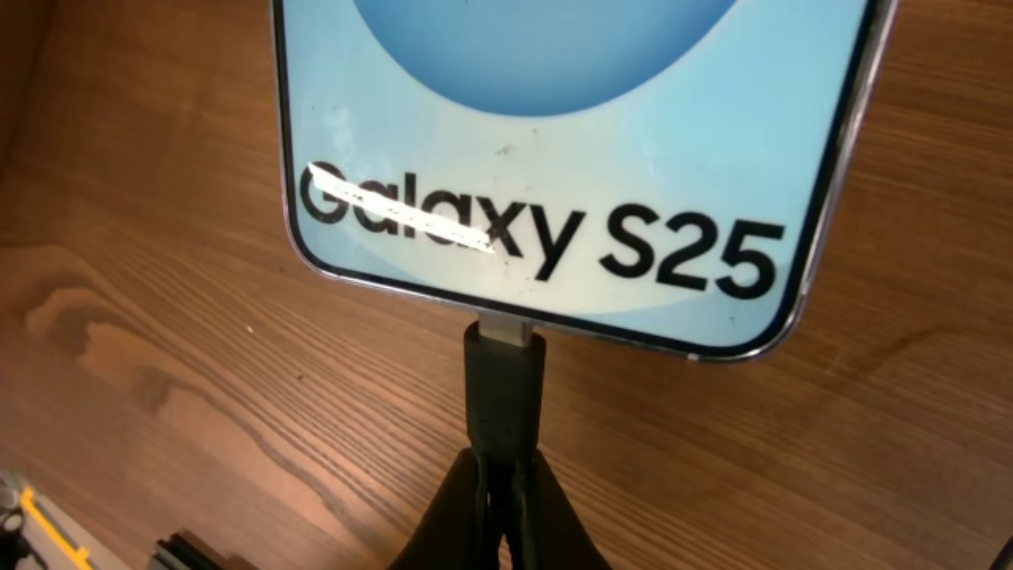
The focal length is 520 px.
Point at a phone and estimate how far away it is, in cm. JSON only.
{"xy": [564, 159], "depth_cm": 6.3}
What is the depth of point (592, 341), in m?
0.349
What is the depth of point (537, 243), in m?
0.067
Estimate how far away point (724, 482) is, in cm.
31.7
